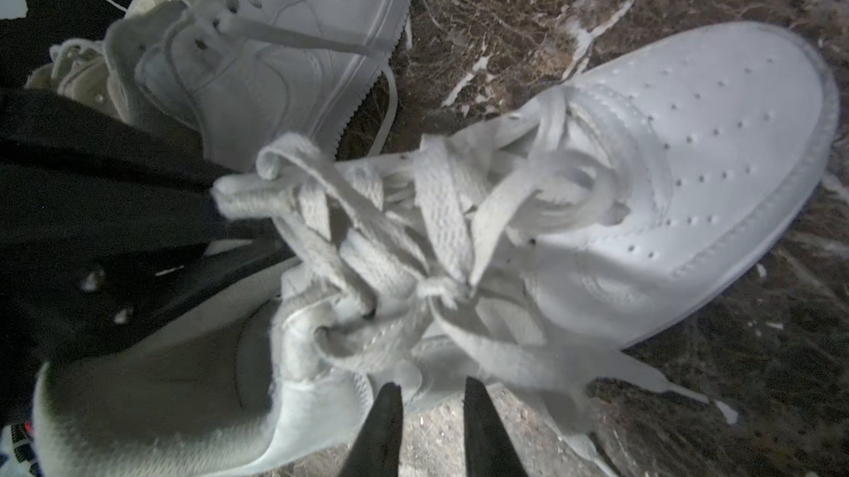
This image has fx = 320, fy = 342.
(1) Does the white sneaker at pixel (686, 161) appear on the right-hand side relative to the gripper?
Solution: Yes
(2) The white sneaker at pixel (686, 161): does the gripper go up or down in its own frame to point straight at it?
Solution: In the gripper's own frame, the vertical direction toward the white sneaker at pixel (686, 161) is up.
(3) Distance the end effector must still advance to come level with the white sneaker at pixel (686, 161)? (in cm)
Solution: The approach-axis offset between the TCP and the white sneaker at pixel (686, 161) is 3 cm.
